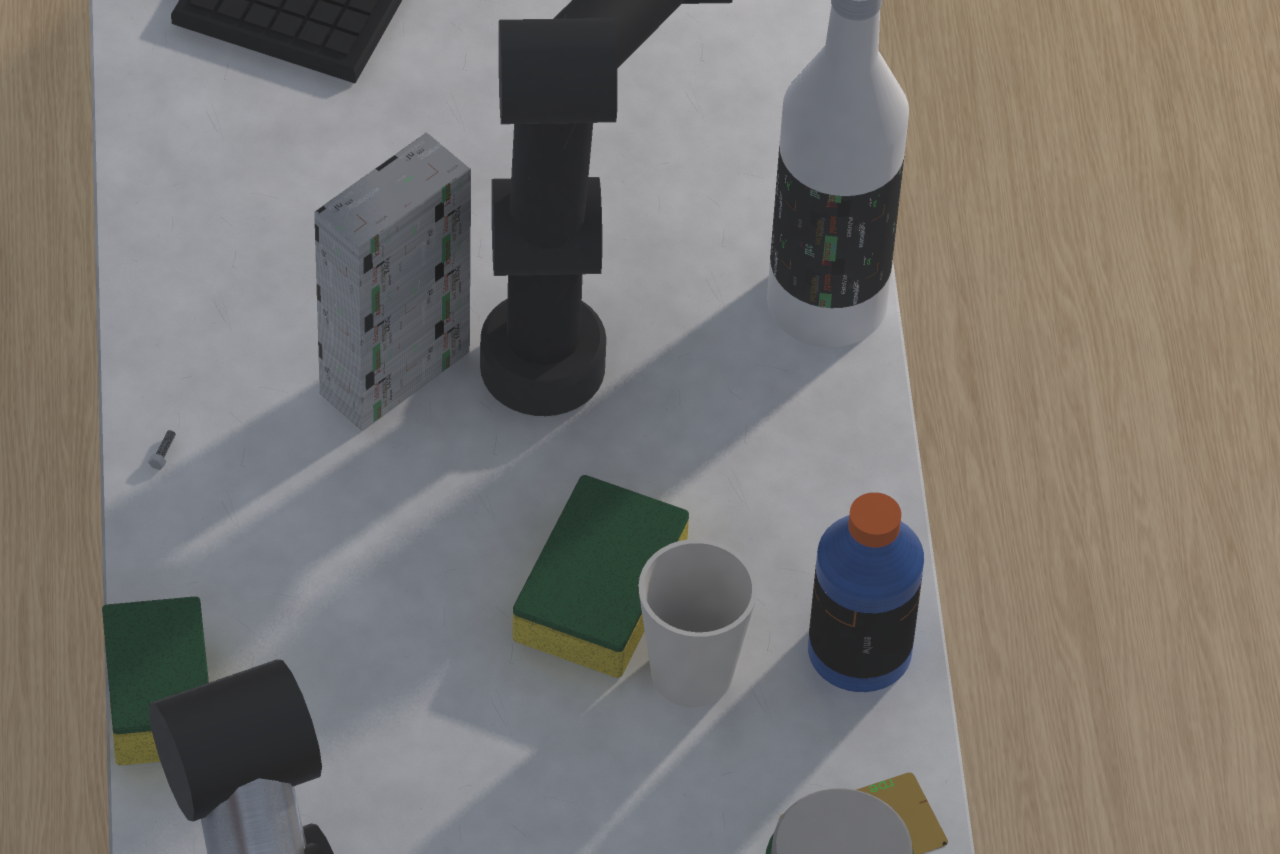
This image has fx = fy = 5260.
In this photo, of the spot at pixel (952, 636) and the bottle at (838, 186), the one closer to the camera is the bottle at (838, 186).
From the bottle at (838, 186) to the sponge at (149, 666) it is 50 centimetres.
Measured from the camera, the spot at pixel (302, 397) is 324 centimetres away.
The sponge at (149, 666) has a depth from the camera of 307 centimetres.
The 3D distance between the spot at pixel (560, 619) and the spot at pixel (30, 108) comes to 156 centimetres.
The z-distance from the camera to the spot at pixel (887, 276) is 326 centimetres.
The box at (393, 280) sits 314 centimetres from the camera.
